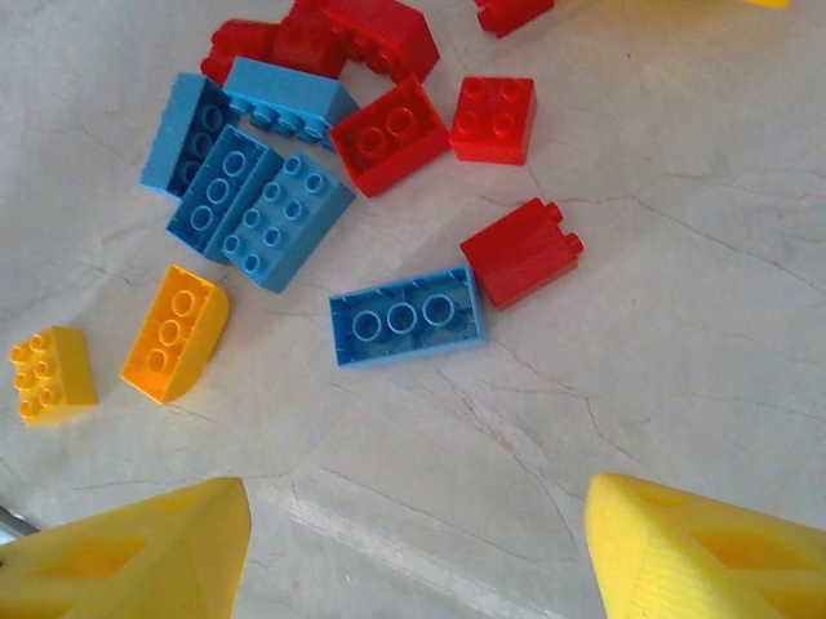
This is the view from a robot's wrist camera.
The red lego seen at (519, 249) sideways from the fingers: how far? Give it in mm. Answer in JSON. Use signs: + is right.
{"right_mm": 44}
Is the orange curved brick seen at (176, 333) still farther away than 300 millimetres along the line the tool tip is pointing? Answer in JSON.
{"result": false}
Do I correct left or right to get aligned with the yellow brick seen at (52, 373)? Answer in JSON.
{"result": "left"}
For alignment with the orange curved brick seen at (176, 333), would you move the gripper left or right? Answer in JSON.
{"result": "left"}
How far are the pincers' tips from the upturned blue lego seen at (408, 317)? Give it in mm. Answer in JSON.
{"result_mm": 127}
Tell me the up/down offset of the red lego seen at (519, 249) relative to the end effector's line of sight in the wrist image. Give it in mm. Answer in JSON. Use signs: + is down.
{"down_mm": -3}
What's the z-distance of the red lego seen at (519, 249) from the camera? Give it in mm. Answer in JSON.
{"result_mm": 208}
